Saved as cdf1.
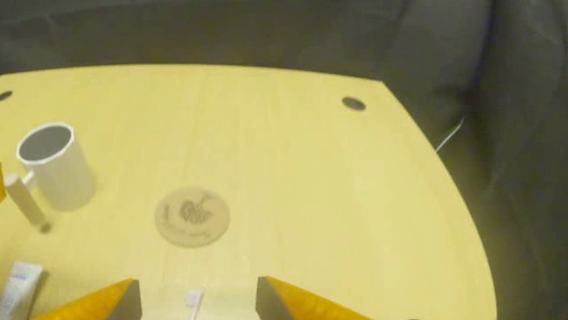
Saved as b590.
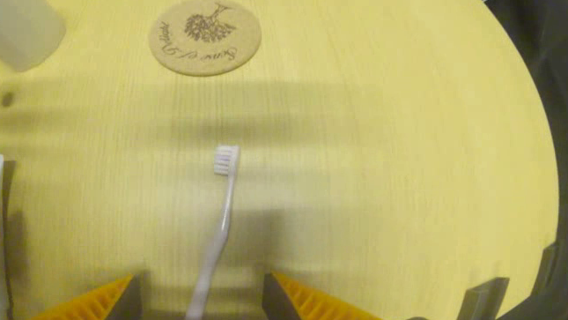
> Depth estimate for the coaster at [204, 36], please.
197 millimetres.
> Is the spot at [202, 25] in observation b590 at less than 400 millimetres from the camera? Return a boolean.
True
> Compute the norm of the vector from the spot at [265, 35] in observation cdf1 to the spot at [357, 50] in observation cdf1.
233 millimetres.
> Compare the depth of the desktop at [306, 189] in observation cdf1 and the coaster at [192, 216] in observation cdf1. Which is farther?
The desktop.
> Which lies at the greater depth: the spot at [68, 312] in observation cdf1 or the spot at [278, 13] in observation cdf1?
The spot at [278, 13] in observation cdf1.
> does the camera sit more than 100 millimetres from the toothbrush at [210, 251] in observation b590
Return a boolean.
True
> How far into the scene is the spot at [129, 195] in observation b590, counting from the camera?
160 millimetres.
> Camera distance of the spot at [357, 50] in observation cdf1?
659 millimetres.
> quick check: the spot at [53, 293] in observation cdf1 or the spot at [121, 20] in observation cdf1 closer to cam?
The spot at [53, 293] in observation cdf1.
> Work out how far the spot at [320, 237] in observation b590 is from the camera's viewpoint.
176 millimetres.
